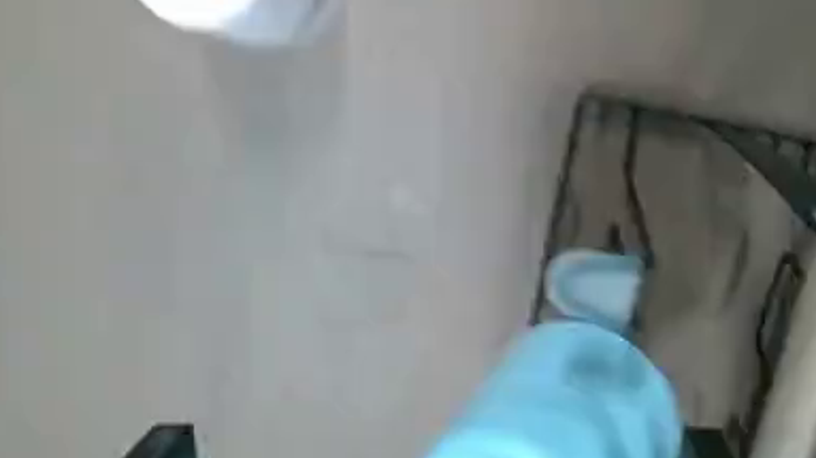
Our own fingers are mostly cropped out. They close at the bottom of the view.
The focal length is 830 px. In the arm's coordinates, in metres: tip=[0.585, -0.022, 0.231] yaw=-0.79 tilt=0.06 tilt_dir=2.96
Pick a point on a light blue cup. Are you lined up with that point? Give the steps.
Light blue cup: at (561, 448)
Going straight down, the gripper lands at: (502, 202)
Gap right in the image ≈ 0.023 m
Gap up in the image ≈ -0.016 m
Image right, in the arm's axes = (cos(yaw), sin(yaw)) = (cos(-0.79), sin(-0.79)) = (0.704, -0.710)
Image up, in the arm's axes = (-sin(yaw), cos(yaw)) = (0.710, 0.704)
Move = gap right × image right + gap up × image up = 0.023 × (0.704, -0.710) + (-0.016) × (0.710, 0.704) = (0.005, -0.028) m
Target = tip + move = (0.585, -0.022) + (0.005, -0.028) = (0.590, -0.050) m
Length of the move = √(0.005² + (-0.028)²) = 0.028 m
Lined up (within 0.02 m)? 0.028 ≥ 0.02, so no
